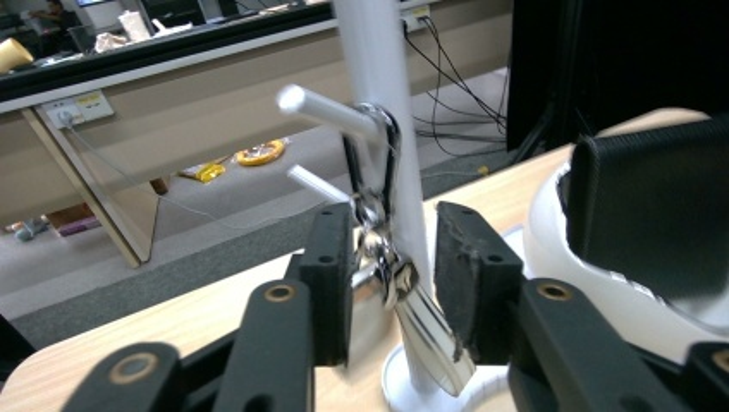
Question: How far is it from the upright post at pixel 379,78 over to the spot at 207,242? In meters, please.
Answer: About 1.588 m.

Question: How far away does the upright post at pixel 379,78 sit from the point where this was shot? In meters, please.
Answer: About 0.122 m.

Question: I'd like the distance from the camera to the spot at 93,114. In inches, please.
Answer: About 43.1 in.

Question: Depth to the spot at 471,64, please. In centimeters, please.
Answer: About 157.0 cm.

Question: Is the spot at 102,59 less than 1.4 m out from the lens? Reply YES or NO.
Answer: YES.

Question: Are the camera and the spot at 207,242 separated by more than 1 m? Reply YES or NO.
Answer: YES.

